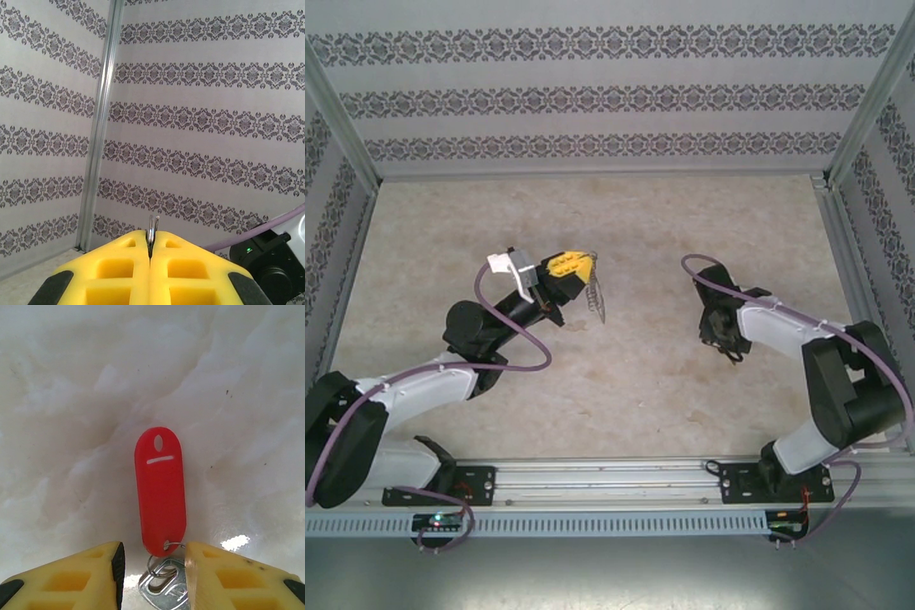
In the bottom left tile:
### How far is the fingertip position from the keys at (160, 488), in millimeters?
24 millimeters

